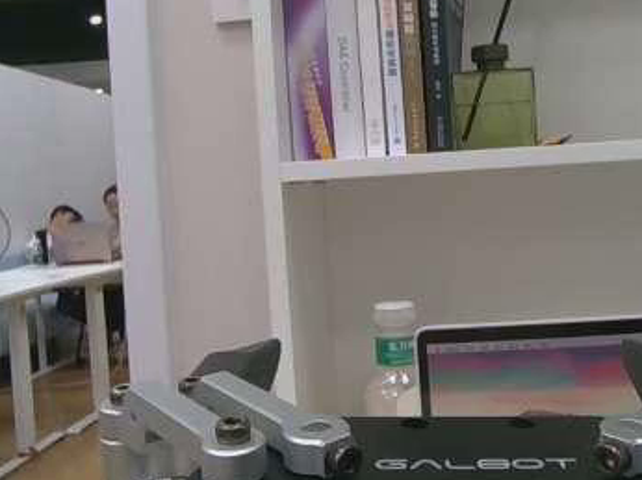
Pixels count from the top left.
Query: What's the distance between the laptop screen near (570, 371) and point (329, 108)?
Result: 0.35 metres
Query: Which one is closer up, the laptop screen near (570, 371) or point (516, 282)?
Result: The laptop screen near (570, 371)
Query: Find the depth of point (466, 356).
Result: 0.53 metres
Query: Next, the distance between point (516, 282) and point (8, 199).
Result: 4.57 metres
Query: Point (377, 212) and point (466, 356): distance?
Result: 0.40 metres
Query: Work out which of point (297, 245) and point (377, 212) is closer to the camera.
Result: Point (297, 245)
